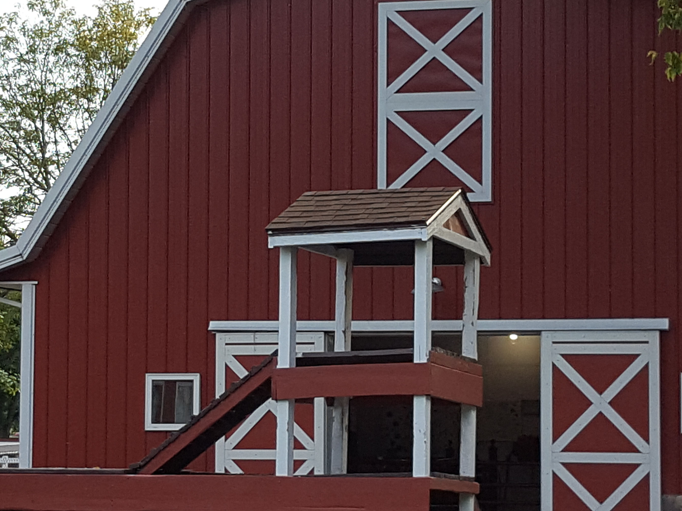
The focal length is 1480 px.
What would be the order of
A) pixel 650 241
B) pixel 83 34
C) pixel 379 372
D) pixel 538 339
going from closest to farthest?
pixel 379 372 < pixel 650 241 < pixel 538 339 < pixel 83 34

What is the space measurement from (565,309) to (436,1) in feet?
10.9

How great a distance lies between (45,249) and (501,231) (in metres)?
4.79

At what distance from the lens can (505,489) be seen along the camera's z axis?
17.5m

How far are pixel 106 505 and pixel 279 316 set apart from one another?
6.96 ft

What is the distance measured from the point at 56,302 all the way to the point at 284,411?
17.1 ft

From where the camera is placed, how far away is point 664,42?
14121mm

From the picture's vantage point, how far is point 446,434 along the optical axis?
20.7 meters

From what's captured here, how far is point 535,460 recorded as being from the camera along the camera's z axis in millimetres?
19196

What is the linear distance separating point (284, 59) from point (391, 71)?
1145 millimetres

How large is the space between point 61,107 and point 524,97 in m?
25.4

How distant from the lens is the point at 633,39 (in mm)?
14234

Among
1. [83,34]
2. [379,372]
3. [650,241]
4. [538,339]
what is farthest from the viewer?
[83,34]

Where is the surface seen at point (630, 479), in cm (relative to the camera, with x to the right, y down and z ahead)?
(271, 210, 1382)

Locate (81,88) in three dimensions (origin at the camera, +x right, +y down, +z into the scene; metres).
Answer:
(-6.56, -4.23, 37.92)

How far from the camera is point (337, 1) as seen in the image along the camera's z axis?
15.0 meters

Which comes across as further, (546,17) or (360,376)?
(546,17)

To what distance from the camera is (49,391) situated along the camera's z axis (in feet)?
50.6

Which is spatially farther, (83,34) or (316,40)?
(83,34)

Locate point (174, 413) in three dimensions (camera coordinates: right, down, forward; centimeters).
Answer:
(-168, 160, 1509)

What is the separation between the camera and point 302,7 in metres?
15.1

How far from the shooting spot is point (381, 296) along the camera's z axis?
14.7 metres

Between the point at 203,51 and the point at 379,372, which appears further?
the point at 203,51
